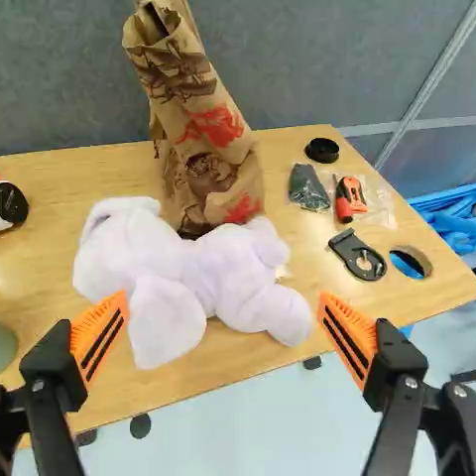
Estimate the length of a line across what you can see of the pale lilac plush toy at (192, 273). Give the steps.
Actual size ≈ 24.8 cm
Opposite edges: (79, 291), (287, 258)
Size in pixels = √((287 - 79)² + (291 - 258)²) = 211 px
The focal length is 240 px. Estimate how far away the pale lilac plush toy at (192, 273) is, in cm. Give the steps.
Distance from the camera = focal length · actual size / size in pixels = 240 · 24.8 / 211 = 28.2 cm
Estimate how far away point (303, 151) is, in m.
0.66
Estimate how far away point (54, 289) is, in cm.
38.5
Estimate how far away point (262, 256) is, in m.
0.31
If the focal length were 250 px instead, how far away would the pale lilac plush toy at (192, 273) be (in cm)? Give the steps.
Distance from the camera = focal length · actual size / size in pixels = 250 · 24.8 / 211 = 29.4 cm
